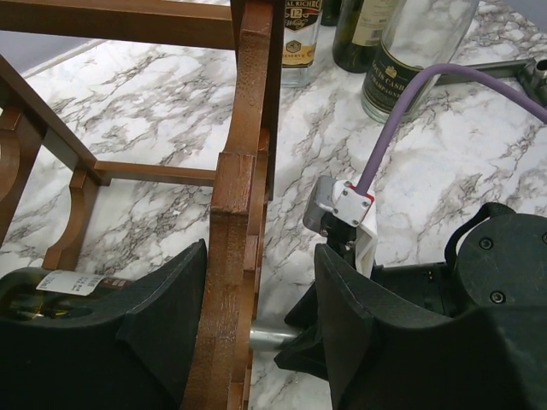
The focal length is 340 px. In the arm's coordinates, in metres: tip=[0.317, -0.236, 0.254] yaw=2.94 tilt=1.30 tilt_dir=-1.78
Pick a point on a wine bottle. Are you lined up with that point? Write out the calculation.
Wine bottle: pixel (32, 292)
Going straight down, the gripper lands at: (261, 316)
Gap right in the picture ≈ -0.194 m
Gap up in the picture ≈ 0.007 m
Picture right, in the arm's axes = (cos(yaw), sin(yaw)) = (cos(2.94), sin(2.94)) = (-0.980, 0.200)
Picture up, in the arm's axes = (-sin(yaw), cos(yaw)) = (-0.200, -0.980)
Move = gap right · picture right + gap up · picture up = -0.194 · (-0.980, 0.200) + 0.007 · (-0.200, -0.980) = (0.189, -0.046) m
Goal = tip + move = (0.317, -0.236) + (0.189, -0.046) = (0.506, -0.282) m
Length of the move = √(0.189² + (-0.046)²) = 0.195 m
Lined up (within 0.02 m)? 0.195 ≥ 0.02, so no
